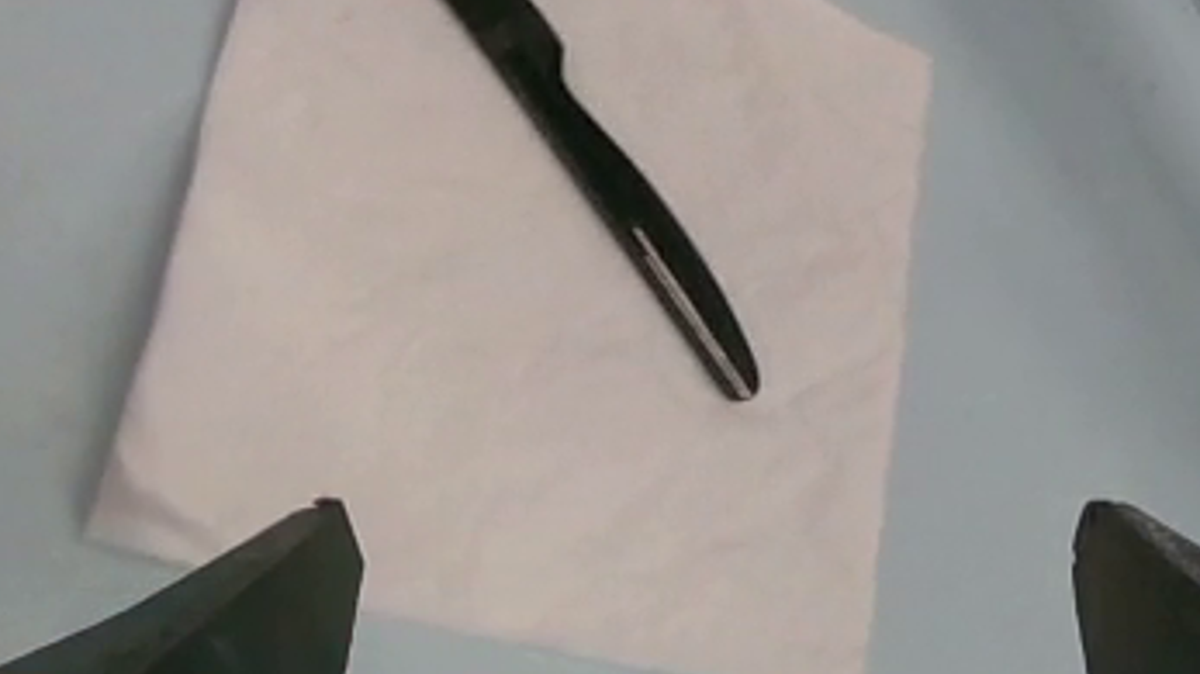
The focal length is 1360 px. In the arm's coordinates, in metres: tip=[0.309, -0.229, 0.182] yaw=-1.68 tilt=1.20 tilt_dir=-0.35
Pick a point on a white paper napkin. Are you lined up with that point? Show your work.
White paper napkin: at (402, 330)
Spot straight below the gripper: (299, 630)
Gap right in the image ~ 0.019 m
Gap up in the image ~ 0.068 m
Image right, in the arm's axes = (cos(yaw), sin(yaw)) = (cos(-1.68), sin(-1.68)) = (-0.109, -0.994)
Image up, in the arm's axes = (-sin(yaw), cos(yaw)) = (0.994, -0.109)
Move = gap right * image right + gap up * image up = 0.019 * (-0.109, -0.994) + 0.068 * (0.994, -0.109) = (0.066, -0.026) m
Goal = tip + move = (0.309, -0.229) + (0.066, -0.026) = (0.375, -0.255) m
Length of the move = sqrt(0.066**2 + (-0.026)**2) = 0.071 m
Lined up (within 0.02 m)? 0.071 >= 0.02, so no
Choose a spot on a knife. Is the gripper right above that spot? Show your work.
Knife: at (499, 19)
Spot straight below the gripper: (299, 630)
Gap right in the image ~ 0.038 m
Gap up in the image ~ 0.152 m
Image right, in the arm's axes = (cos(yaw), sin(yaw)) = (cos(-1.68), sin(-1.68)) = (-0.109, -0.994)
Image up, in the arm's axes = (-sin(yaw), cos(yaw)) = (0.994, -0.109)
Move = gap right * image right + gap up * image up = 0.038 * (-0.109, -0.994) + 0.152 * (0.994, -0.109) = (0.147, -0.054) m
Goal = tip + move = (0.309, -0.229) + (0.147, -0.054) = (0.456, -0.283) m
Length of the move = sqrt(0.147**2 + (-0.054)**2) = 0.157 m
Lined up (within 0.02 m)? 0.157 >= 0.02, so no
